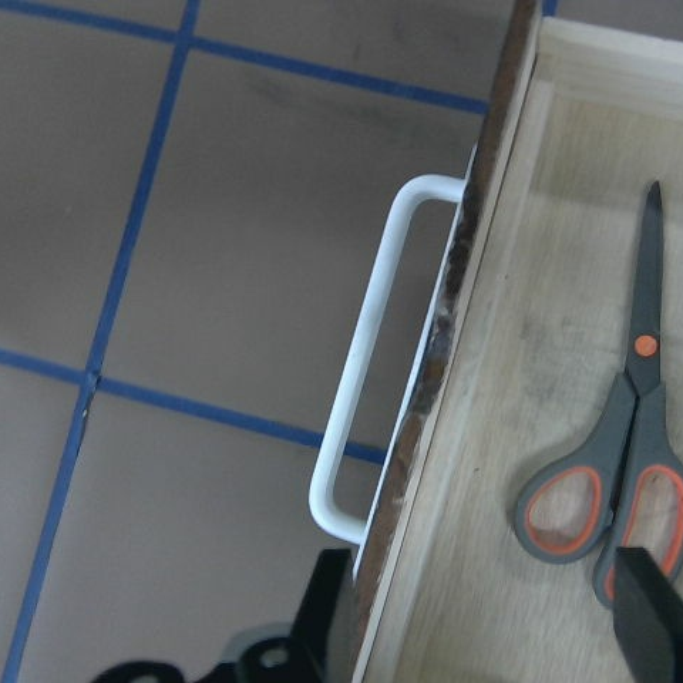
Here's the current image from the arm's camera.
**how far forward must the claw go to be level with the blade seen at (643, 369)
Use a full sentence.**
The approach-axis offset between the TCP and the blade seen at (643, 369) is 5.9 inches.

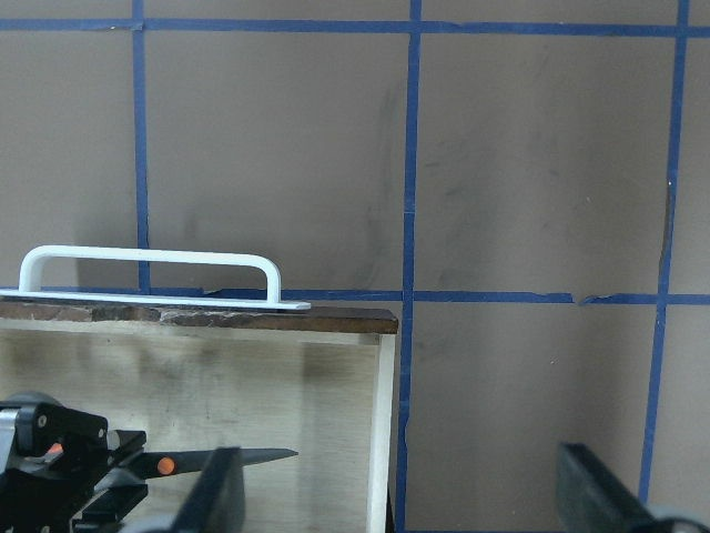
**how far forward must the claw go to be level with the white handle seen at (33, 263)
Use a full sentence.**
The approach-axis offset between the TCP and the white handle seen at (33, 263) is 6.9 inches.

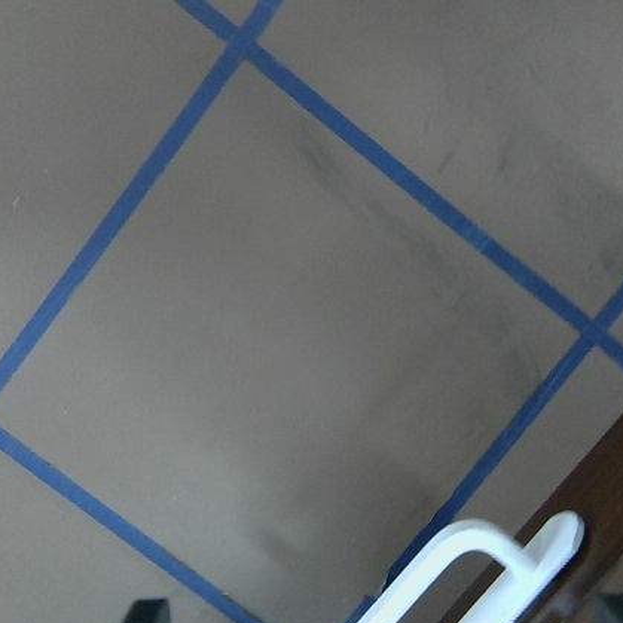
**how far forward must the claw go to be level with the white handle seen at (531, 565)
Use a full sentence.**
The approach-axis offset between the TCP and the white handle seen at (531, 565) is 2.9 inches.

